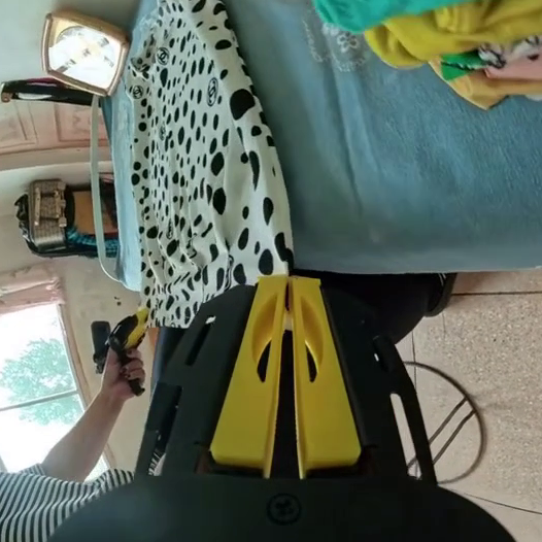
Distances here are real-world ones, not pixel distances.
The spot at x=76, y=121 lies at a distance from the spot at x=436, y=123 of about 2023 mm.
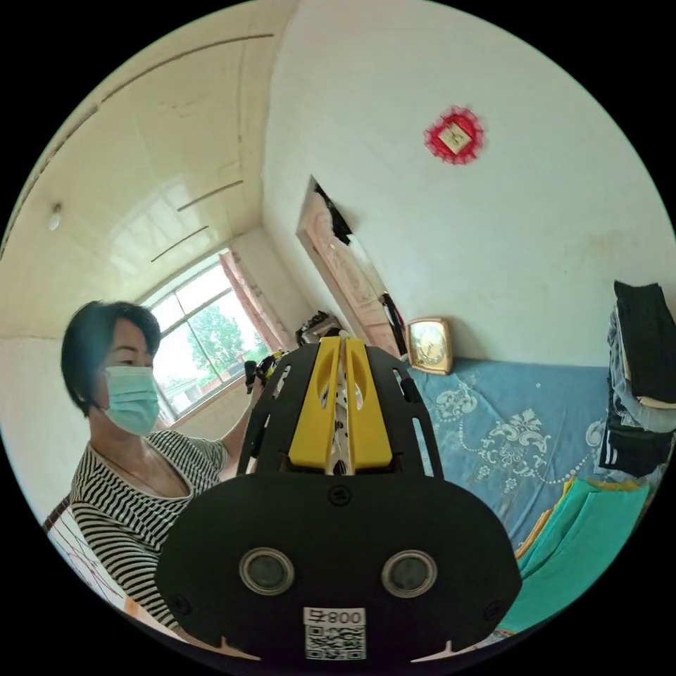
The spot at x=205, y=322 lies at a distance from the spot at x=291, y=284 of about 1732 mm.
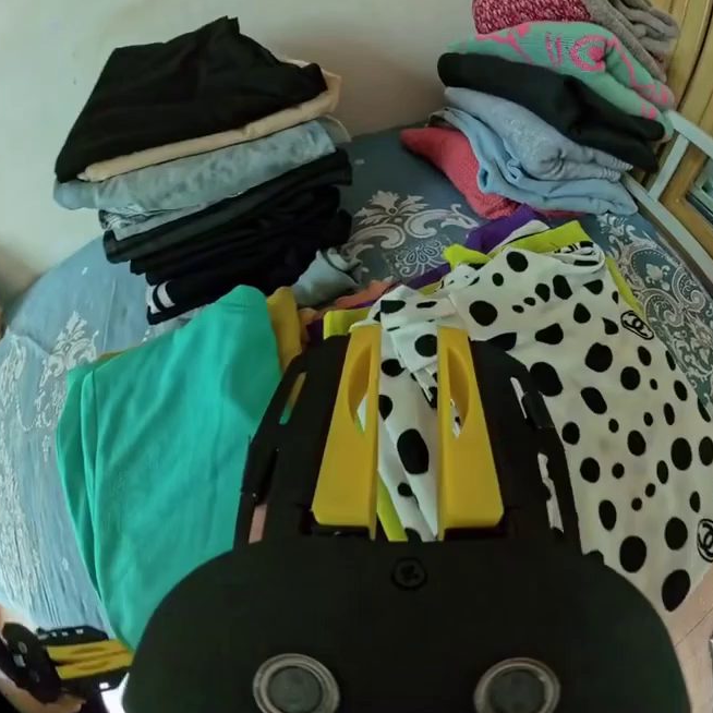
The spot at x=149, y=237 lies at a distance from the spot at x=508, y=439 of about 499 mm.
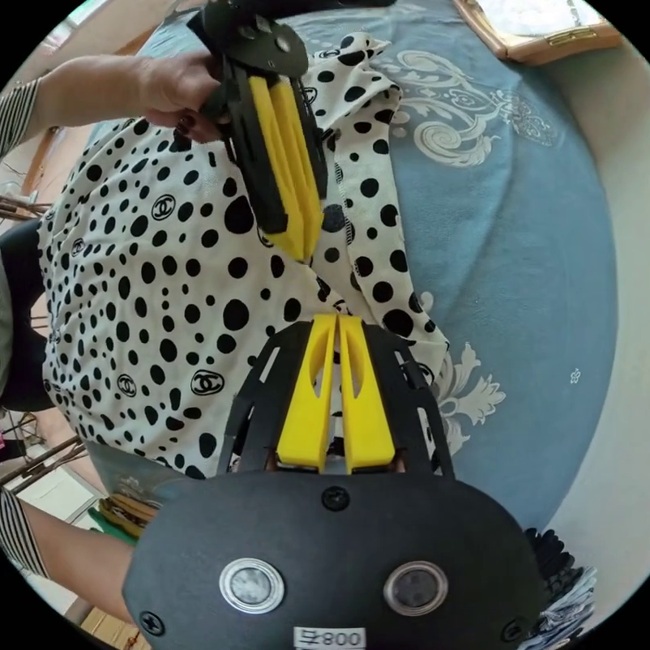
The spot at x=383, y=305 lies at a distance from the spot at x=334, y=119 of about 198 mm.
